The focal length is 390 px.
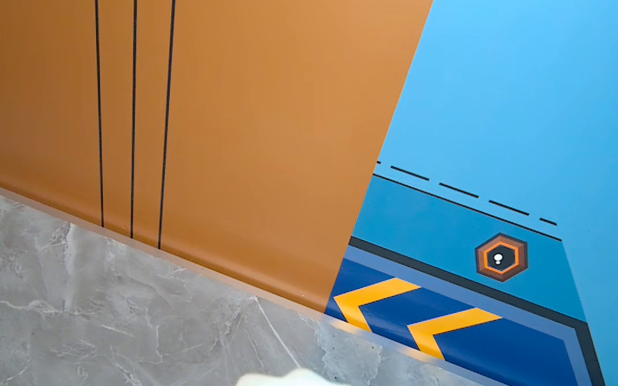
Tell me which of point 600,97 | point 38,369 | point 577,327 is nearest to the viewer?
point 38,369

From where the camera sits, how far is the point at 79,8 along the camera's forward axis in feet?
1.173

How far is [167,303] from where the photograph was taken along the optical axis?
35.3cm

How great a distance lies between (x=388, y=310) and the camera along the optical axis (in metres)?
0.401

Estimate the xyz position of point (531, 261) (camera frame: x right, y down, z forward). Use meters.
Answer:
(0.199, 0.059, 0.348)

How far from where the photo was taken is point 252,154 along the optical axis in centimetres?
37.1

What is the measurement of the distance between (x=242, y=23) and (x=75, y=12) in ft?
0.515

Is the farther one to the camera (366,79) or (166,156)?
(166,156)

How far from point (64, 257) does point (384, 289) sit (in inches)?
12.52

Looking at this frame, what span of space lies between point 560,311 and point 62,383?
0.425m

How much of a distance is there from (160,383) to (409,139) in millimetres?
271

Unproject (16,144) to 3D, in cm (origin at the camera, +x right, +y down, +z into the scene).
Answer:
(-32.4, -4.8, 43.2)

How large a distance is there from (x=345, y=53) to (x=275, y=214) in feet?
0.504

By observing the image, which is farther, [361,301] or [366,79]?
[361,301]

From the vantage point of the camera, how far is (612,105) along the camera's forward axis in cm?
29.3

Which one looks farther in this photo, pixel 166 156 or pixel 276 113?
pixel 166 156

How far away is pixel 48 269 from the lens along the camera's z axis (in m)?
0.352

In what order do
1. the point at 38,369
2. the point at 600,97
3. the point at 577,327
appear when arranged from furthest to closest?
the point at 577,327, the point at 600,97, the point at 38,369

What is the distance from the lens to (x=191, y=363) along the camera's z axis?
0.998 feet

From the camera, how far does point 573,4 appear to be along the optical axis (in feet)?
0.914

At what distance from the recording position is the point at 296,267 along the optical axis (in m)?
0.407

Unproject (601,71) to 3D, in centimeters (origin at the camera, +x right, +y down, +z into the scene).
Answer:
(20.6, -7.8, 28.8)

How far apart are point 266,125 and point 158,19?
0.122 meters
